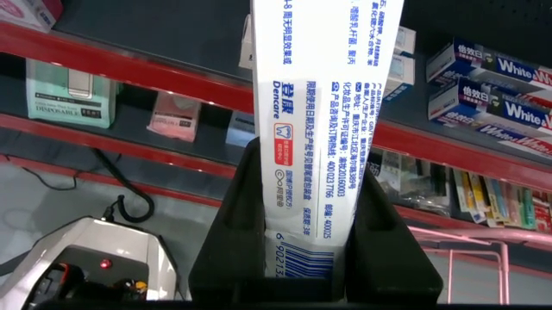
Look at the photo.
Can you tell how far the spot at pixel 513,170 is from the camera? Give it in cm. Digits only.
43
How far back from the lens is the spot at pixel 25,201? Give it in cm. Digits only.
109
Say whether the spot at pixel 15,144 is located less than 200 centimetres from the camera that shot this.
yep
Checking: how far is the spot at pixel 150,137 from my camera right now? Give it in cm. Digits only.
73
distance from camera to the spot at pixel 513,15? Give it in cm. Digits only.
50
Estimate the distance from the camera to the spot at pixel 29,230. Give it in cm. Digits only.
107
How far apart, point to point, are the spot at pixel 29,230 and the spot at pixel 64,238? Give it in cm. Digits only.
30
